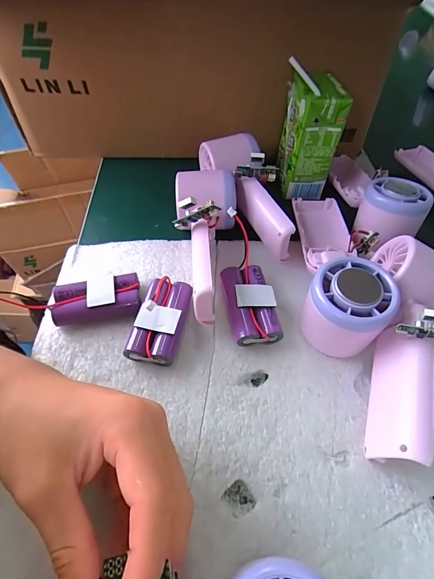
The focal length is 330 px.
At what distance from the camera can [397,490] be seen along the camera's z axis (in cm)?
19.7

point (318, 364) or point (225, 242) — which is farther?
point (225, 242)

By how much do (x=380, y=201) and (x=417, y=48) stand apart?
42.26 inches

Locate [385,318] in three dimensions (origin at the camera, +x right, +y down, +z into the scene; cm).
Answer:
(10.6, 1.8, 20.9)

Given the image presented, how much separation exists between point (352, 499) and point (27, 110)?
18.23 inches

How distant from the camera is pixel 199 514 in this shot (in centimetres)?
19.1

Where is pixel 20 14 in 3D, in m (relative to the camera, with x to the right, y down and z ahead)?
(-0.169, -0.237, 0.288)

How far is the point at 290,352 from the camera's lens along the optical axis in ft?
0.833

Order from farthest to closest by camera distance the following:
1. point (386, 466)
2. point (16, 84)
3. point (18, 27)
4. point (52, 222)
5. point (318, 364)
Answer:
1. point (52, 222)
2. point (16, 84)
3. point (18, 27)
4. point (318, 364)
5. point (386, 466)

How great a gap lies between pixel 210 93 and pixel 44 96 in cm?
20.1

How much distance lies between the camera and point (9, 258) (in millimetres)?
730

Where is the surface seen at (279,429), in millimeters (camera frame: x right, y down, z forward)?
(41, 92, 219)

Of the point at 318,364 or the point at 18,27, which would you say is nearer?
the point at 318,364

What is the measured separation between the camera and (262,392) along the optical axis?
0.235 meters

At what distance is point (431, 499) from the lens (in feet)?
0.640

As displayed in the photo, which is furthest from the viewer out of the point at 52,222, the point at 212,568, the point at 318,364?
the point at 52,222

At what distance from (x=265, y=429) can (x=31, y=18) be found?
389 mm

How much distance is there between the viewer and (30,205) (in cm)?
65.5

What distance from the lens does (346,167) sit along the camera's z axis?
41.2 centimetres

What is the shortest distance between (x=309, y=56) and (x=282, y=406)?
34.2 centimetres

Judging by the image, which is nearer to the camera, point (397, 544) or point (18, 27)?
point (397, 544)

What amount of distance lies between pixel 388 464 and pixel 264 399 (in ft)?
0.271

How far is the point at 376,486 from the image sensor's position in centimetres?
19.9
